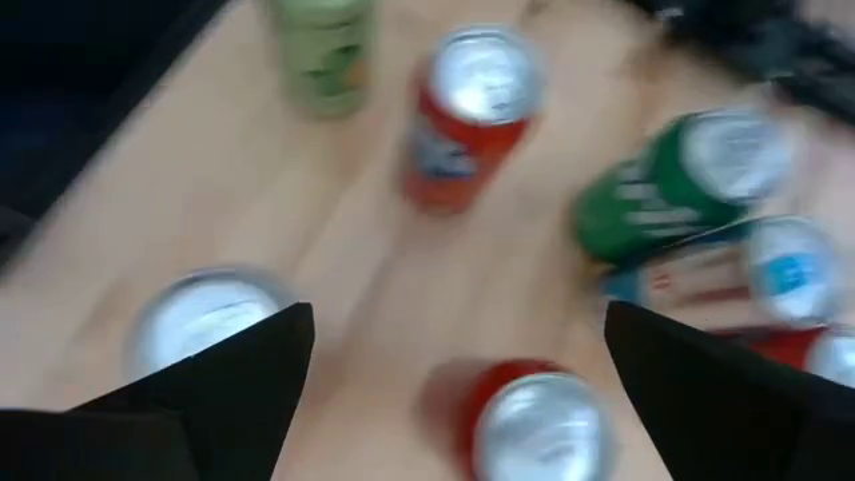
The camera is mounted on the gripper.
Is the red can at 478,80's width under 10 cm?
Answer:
yes
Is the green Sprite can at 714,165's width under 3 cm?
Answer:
no
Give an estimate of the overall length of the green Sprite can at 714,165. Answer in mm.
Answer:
126 mm.
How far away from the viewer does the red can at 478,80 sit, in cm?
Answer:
That's 19.7 cm.
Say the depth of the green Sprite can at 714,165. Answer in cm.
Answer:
The depth is 20.5 cm.
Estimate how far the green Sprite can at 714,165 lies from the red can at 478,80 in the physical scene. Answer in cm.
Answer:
They're about 12.0 cm apart.
